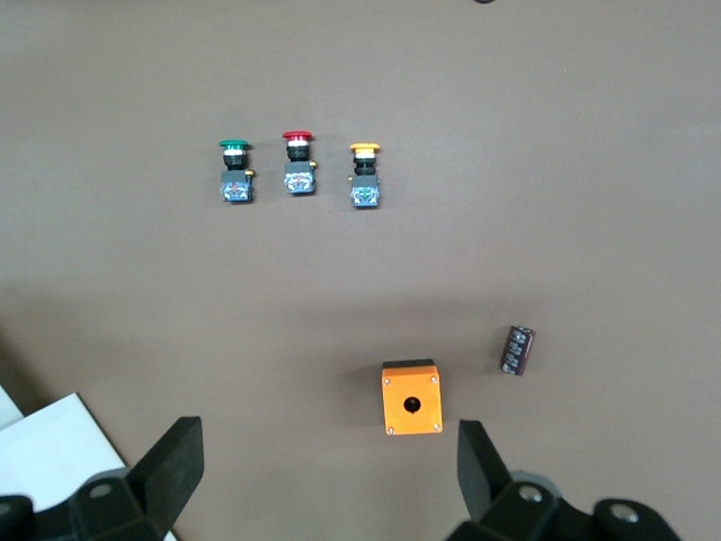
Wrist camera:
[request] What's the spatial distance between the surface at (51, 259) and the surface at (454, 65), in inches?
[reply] 24.5 in
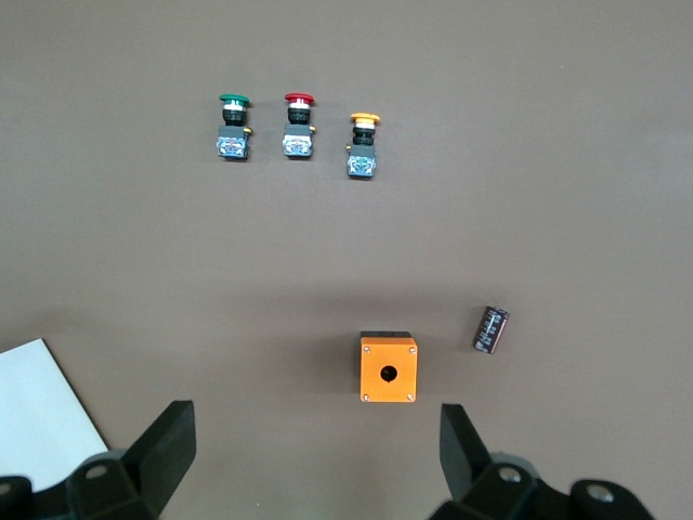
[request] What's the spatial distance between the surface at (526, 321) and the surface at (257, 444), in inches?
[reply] 17.2 in
